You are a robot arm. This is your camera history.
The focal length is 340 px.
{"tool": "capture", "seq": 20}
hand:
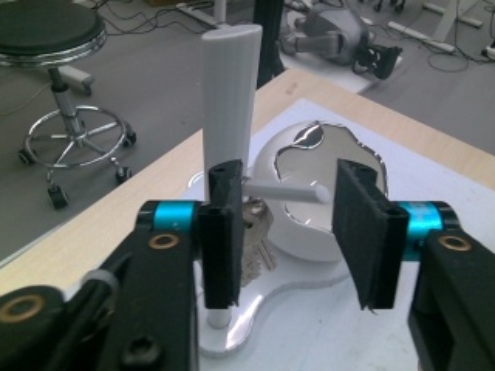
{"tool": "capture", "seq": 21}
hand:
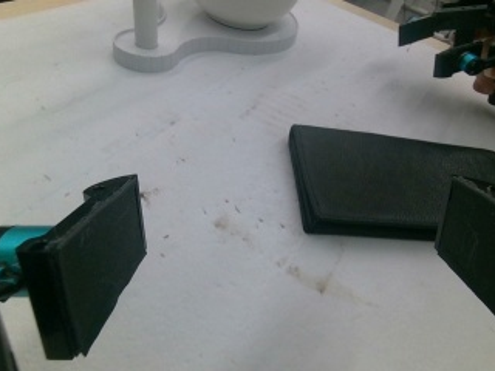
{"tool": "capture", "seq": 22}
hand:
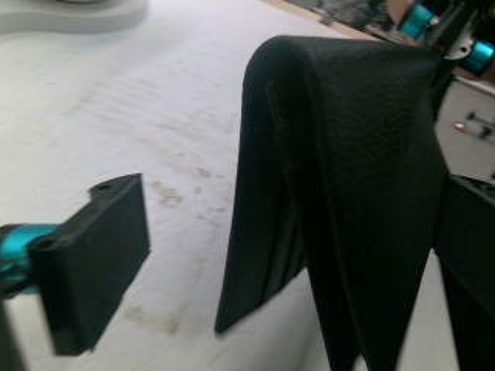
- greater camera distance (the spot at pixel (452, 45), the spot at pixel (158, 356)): the spot at pixel (452, 45)
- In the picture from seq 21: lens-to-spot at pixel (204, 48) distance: 0.35m
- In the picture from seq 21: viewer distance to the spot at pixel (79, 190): 0.20m
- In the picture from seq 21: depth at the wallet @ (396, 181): 0.23m
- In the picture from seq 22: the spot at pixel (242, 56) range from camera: 0.35m
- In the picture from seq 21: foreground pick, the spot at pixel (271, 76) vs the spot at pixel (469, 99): the spot at pixel (271, 76)
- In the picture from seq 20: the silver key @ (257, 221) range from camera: 0.16m
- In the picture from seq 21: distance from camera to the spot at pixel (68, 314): 0.07m
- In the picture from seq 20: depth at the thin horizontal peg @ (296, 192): 0.11m
